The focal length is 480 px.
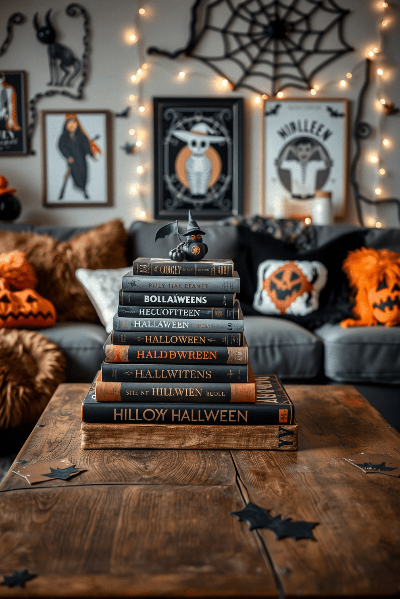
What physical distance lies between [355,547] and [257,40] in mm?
2962

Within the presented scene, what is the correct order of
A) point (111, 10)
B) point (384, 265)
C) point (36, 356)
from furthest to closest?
1. point (111, 10)
2. point (384, 265)
3. point (36, 356)

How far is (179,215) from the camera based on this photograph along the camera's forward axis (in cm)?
296

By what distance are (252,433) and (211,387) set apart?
10cm

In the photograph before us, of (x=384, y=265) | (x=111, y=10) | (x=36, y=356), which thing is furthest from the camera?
(x=111, y=10)

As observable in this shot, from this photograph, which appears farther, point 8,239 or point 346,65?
point 346,65

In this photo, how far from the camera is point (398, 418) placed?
1.78 meters

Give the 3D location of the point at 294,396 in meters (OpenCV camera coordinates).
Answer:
(0.21, 0.22, 1.09)

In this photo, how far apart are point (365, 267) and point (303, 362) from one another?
1.81ft

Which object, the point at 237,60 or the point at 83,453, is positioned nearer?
the point at 83,453

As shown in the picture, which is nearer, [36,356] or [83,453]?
[83,453]

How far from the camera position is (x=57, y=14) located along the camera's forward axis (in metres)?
2.80

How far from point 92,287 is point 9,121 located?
5.01 feet

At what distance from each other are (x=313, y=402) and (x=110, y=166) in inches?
90.1

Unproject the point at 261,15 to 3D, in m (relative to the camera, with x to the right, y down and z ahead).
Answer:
(0.37, -1.69, 2.85)

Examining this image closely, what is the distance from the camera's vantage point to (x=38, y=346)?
1.64m

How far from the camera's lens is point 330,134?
2.94 metres

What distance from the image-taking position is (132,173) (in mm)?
2941

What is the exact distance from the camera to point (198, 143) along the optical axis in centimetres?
293

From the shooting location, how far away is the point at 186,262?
859 millimetres

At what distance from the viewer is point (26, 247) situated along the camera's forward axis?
6.88ft

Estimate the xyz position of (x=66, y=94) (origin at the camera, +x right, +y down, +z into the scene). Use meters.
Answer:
(-0.79, -1.22, 2.87)

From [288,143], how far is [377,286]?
1336mm
